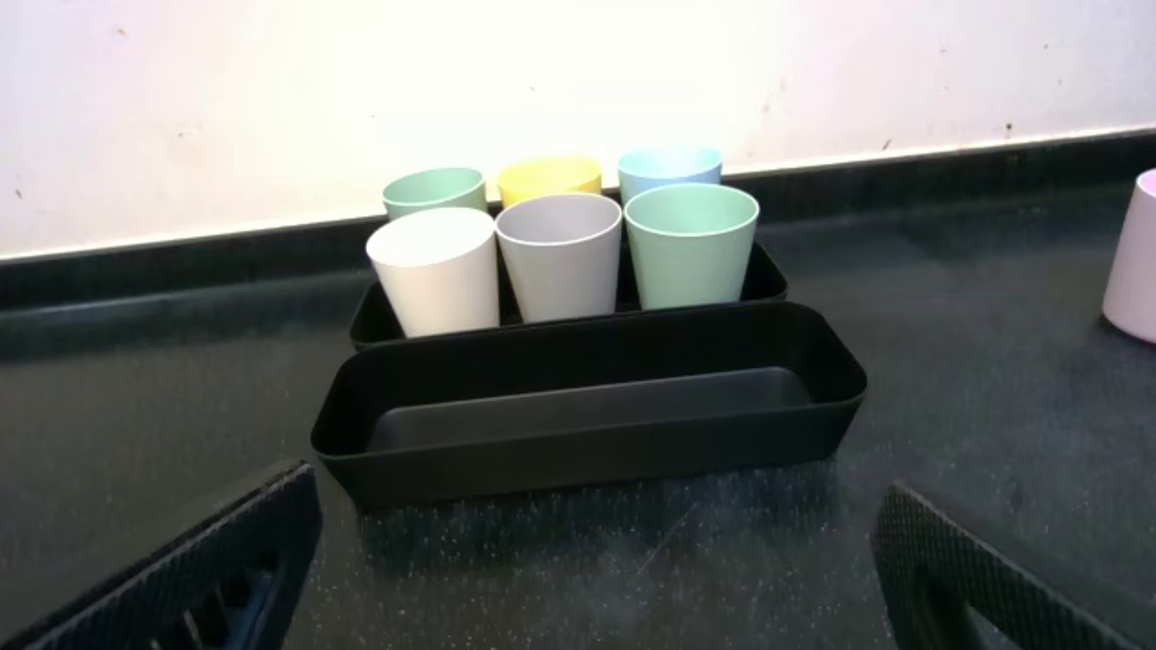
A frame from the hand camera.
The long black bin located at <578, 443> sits 28 centimetres from the camera.
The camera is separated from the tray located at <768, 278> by 39 centimetres.
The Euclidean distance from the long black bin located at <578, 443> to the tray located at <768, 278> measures 19 centimetres.
